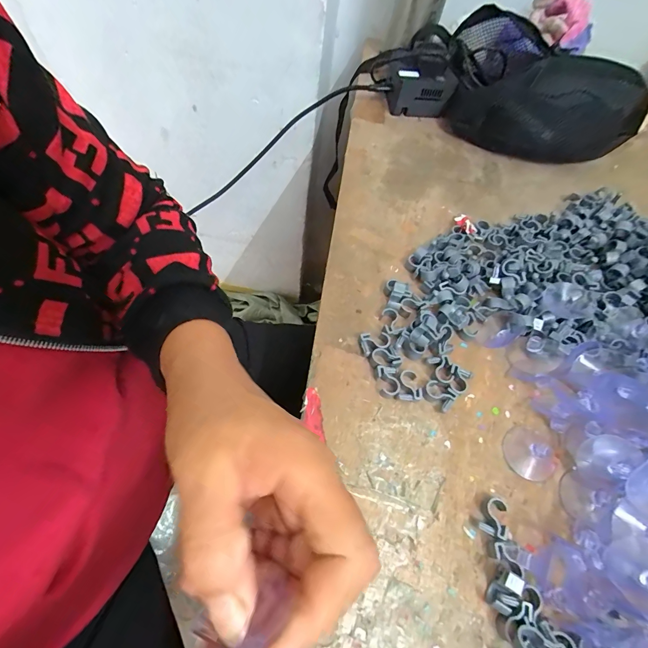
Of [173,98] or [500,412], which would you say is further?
[173,98]

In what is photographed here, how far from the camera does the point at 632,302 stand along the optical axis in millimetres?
340

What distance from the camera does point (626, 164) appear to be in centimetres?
49.5

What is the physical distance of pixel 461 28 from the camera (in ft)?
1.654

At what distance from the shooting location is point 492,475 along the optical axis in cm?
27.3

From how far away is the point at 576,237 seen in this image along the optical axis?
398mm

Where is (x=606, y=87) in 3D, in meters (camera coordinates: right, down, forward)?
(0.341, -0.286, 0.463)

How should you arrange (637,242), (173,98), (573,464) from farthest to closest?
(173,98) → (637,242) → (573,464)

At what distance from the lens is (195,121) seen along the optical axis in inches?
24.38

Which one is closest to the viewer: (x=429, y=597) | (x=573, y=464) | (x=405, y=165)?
(x=429, y=597)

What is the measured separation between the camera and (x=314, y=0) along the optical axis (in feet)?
1.508

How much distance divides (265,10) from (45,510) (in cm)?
60.2

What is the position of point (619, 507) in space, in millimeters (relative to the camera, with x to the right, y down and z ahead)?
(197, 123, 248)

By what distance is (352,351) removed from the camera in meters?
0.309

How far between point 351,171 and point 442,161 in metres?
0.122

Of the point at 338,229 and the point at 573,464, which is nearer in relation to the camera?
the point at 573,464

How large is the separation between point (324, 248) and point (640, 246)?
2.386 feet

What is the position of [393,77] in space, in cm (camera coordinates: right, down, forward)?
(9.0, -32.3, 48.4)

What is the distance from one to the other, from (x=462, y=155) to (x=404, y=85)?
0.121 meters

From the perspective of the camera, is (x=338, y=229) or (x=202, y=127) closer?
(x=338, y=229)

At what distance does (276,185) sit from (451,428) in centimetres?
58.7

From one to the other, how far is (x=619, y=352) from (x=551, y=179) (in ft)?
0.807

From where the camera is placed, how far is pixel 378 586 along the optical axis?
0.228m
